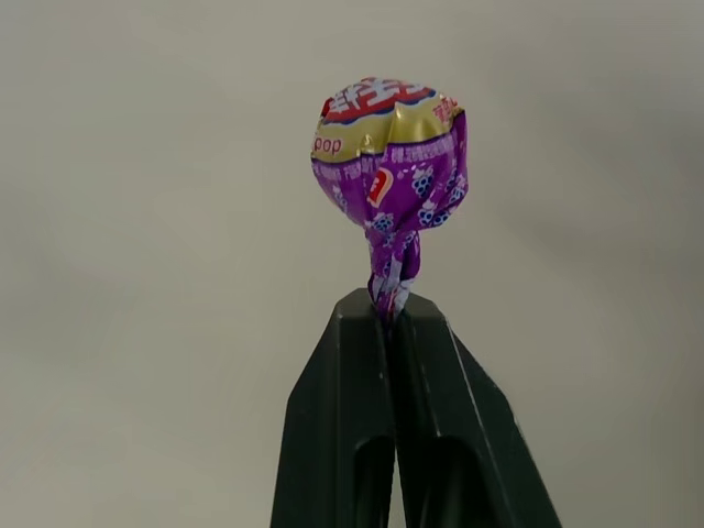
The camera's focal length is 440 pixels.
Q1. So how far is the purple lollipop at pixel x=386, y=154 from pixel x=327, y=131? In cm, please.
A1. approx. 1.4 centimetres

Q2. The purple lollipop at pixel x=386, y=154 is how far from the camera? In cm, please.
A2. approx. 7.5 centimetres

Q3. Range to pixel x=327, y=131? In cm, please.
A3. approx. 8.2 centimetres

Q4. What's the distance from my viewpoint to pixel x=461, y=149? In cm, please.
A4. approx. 7.9 centimetres

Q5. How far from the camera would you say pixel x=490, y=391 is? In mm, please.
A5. approx. 66 millimetres

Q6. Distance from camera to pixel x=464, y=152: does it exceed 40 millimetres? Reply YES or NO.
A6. YES

